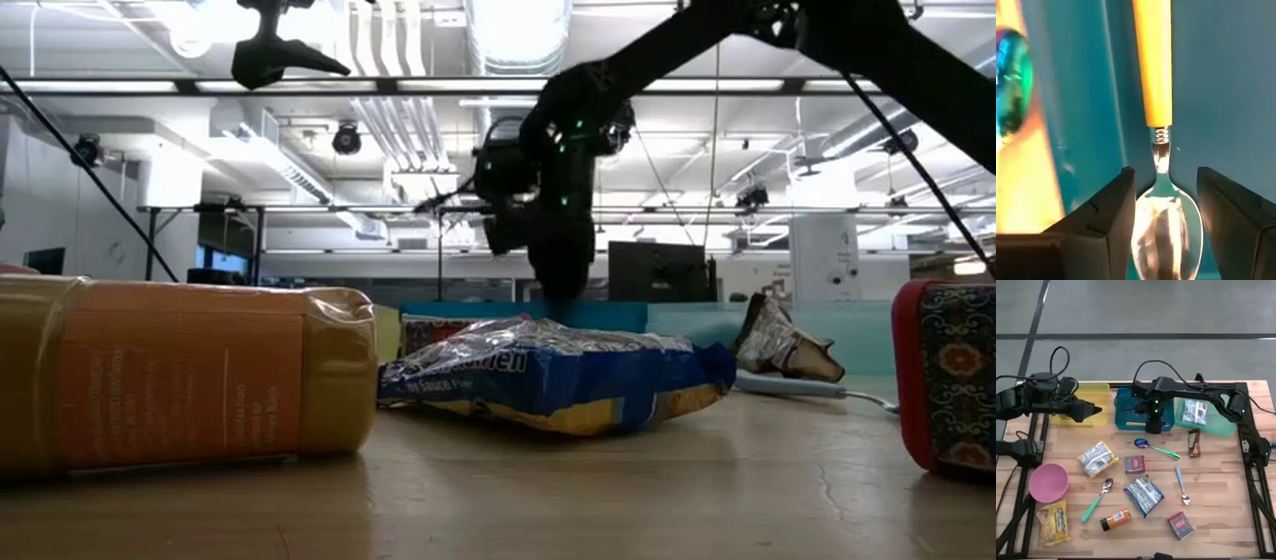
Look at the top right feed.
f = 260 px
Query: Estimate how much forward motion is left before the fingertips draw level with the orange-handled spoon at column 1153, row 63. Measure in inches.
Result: Counting only the direction the gripper points, the orange-handled spoon at column 1153, row 63 is ahead of the jaw tips by 1.1 in.
